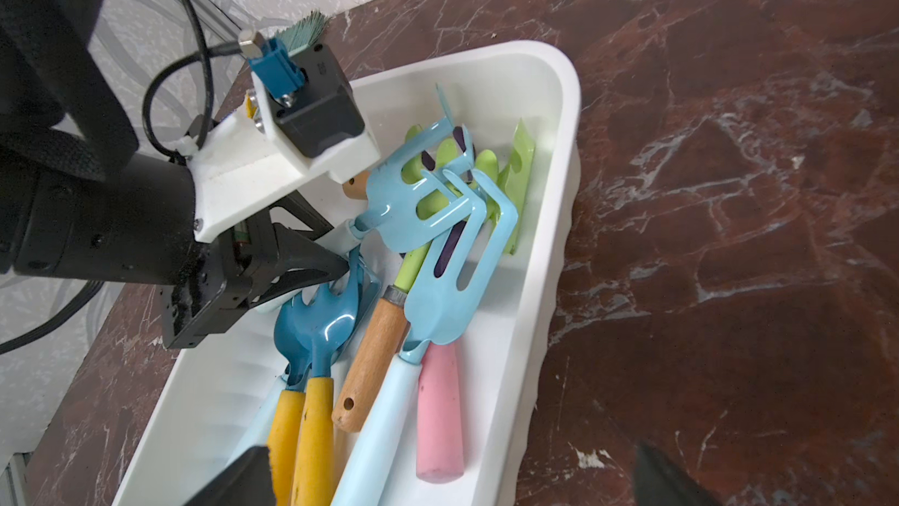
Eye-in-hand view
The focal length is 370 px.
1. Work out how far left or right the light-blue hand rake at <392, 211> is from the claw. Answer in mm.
37 to the left
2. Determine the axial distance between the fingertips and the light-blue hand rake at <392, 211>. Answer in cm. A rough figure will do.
16
